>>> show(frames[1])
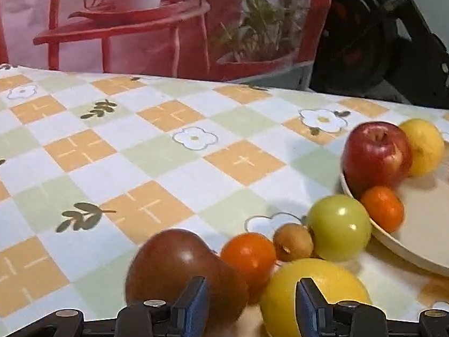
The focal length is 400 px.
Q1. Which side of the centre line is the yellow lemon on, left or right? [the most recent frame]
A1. right

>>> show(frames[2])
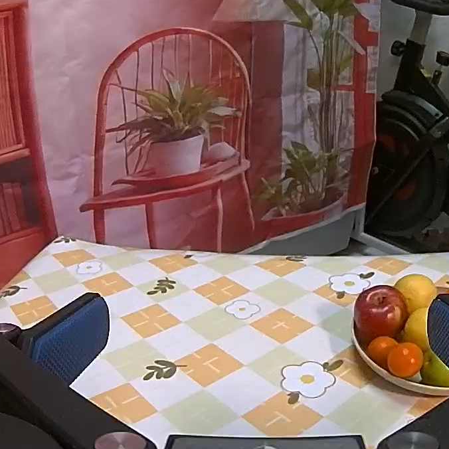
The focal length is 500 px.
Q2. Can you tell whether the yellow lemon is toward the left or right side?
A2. right

